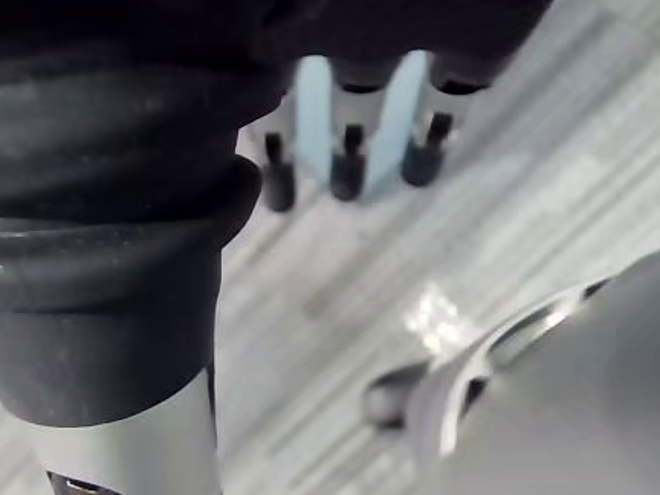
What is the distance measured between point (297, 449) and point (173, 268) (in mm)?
642

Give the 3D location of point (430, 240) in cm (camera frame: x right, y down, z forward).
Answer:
(13.1, -0.9, 61.4)

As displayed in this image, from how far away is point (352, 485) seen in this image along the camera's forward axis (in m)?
0.609

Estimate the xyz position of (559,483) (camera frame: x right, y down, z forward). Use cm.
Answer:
(6.2, 6.4, 12.8)

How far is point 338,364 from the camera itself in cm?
63.5

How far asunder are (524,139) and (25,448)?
37.19 inches

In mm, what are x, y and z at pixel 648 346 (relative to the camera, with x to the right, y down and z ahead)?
(80, 25, 120)

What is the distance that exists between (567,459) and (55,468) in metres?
0.123

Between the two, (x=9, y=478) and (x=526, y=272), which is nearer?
(x=526, y=272)

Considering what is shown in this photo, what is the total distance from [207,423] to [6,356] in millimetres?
33

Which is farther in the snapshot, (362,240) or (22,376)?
(362,240)

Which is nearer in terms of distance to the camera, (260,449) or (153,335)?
(153,335)

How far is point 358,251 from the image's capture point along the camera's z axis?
64.4cm

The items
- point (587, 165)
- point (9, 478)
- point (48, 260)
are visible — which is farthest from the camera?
point (9, 478)

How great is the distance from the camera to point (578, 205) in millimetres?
562

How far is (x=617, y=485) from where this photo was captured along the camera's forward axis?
0.112 m

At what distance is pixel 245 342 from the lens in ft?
2.251

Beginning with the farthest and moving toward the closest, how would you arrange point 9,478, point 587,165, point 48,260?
point 9,478 → point 587,165 → point 48,260

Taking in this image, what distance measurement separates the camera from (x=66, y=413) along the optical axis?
66mm

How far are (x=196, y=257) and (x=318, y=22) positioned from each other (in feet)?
0.155

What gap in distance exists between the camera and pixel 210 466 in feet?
0.273

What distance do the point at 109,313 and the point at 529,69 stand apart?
25.86 inches

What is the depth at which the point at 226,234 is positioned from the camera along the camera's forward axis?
0.067m
